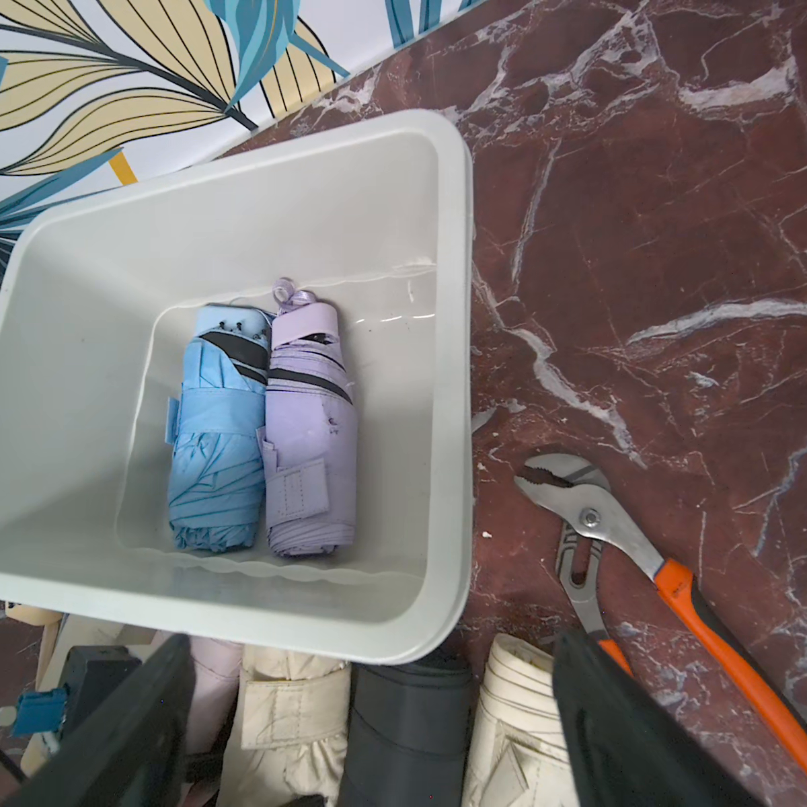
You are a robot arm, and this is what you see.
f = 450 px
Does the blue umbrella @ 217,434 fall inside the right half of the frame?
no
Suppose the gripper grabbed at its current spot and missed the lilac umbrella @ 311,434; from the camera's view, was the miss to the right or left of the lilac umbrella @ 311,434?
right
